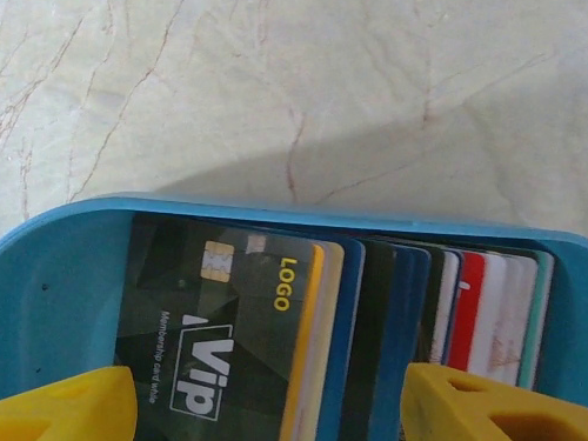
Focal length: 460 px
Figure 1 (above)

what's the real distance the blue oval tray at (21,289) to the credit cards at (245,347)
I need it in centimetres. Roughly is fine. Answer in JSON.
{"answer_cm": 7}
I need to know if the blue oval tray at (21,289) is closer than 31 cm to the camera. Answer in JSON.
{"answer": true}
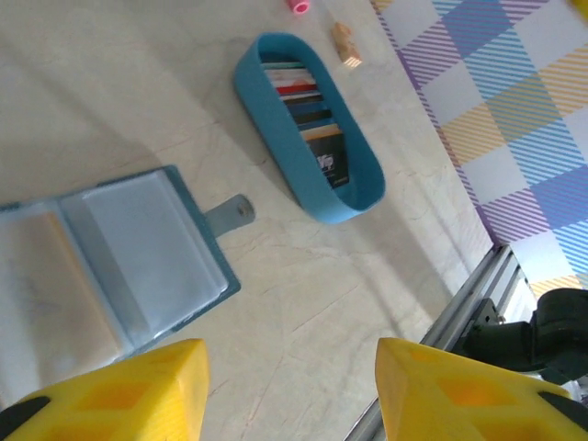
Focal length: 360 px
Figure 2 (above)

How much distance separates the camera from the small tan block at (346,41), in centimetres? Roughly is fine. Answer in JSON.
{"answer_cm": 51}
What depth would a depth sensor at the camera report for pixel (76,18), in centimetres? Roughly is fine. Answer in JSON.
{"answer_cm": 26}
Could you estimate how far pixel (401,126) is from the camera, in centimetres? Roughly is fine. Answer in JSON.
{"answer_cm": 56}
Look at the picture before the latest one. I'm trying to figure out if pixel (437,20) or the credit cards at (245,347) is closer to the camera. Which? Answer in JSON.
{"answer": "credit cards at (245,347)"}
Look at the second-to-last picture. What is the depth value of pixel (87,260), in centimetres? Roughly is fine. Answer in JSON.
{"answer_cm": 13}
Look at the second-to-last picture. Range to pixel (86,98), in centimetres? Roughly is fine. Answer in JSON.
{"answer_cm": 13}
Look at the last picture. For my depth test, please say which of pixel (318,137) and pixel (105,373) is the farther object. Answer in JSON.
{"answer": "pixel (318,137)"}
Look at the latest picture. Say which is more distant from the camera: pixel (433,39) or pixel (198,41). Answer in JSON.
{"answer": "pixel (433,39)"}
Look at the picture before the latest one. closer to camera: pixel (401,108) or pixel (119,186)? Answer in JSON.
{"answer": "pixel (119,186)"}
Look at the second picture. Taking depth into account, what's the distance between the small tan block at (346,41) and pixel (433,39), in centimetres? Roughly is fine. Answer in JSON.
{"answer_cm": 28}
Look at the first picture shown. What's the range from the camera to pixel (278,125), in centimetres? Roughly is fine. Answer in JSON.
{"answer_cm": 15}
